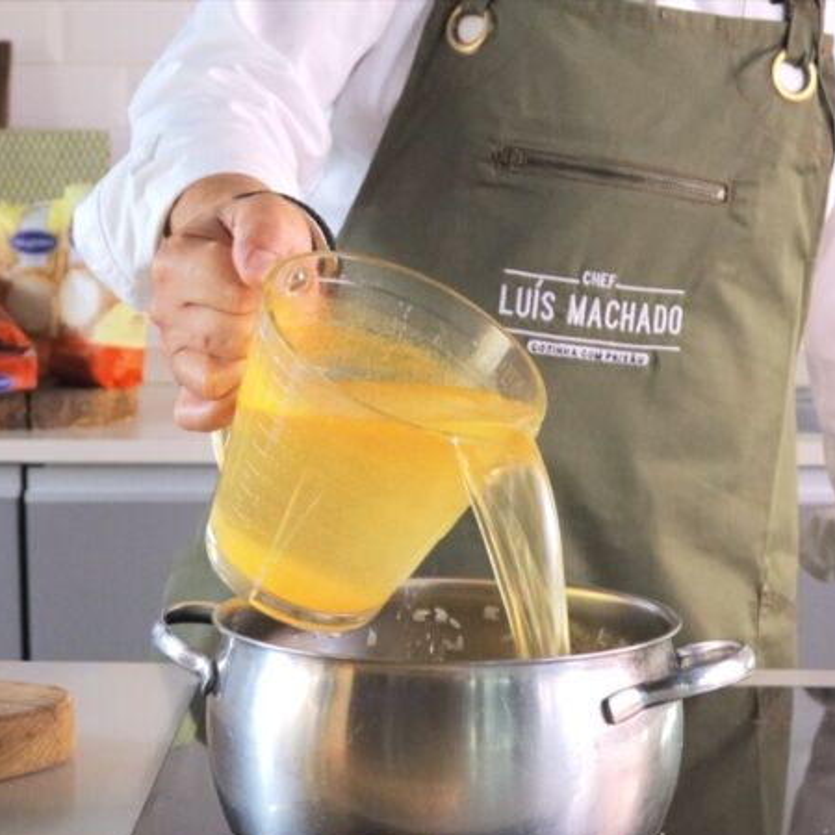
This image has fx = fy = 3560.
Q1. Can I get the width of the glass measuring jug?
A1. 0.17 meters

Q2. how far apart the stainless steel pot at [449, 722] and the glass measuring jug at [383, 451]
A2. 0.15 meters

